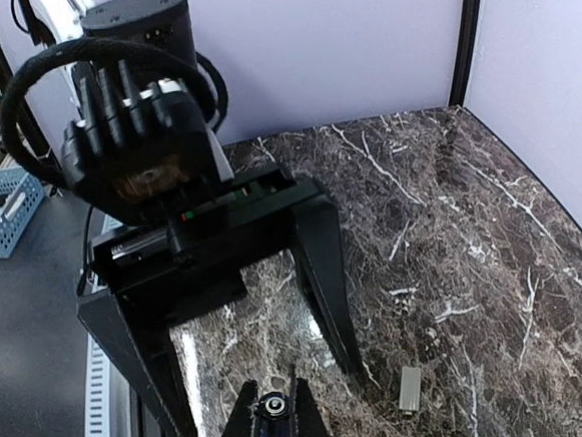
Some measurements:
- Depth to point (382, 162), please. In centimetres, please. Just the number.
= 62.7
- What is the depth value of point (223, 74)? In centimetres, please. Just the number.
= 64.0
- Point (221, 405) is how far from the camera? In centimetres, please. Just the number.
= 35.4
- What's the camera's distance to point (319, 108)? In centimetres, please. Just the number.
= 74.9
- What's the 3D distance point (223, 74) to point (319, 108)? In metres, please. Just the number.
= 0.229
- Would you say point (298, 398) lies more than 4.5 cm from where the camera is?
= Yes.
